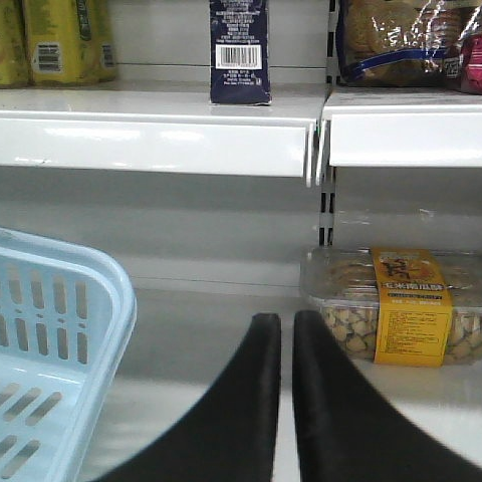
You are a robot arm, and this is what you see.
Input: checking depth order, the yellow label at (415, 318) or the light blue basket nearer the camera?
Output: the light blue basket
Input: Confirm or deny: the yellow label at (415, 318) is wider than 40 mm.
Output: yes
